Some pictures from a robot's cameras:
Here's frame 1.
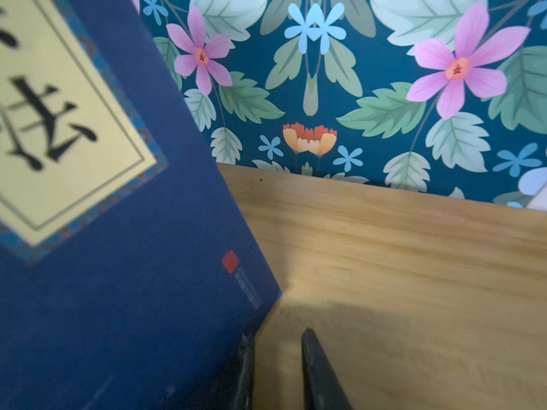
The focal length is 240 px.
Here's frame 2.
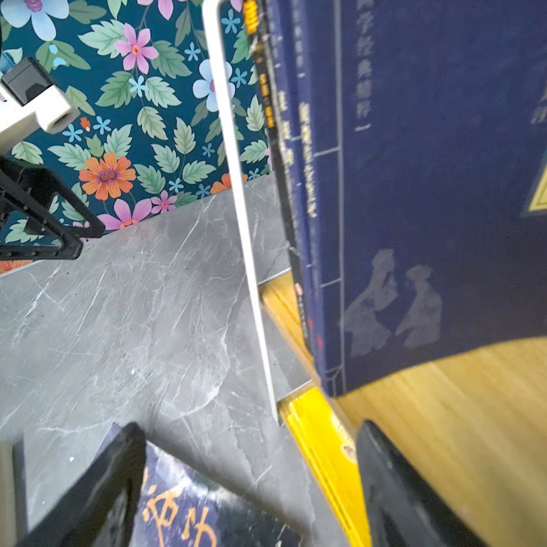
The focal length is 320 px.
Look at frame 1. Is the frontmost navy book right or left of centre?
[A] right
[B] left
[B]
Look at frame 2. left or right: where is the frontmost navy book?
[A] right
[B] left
[A]
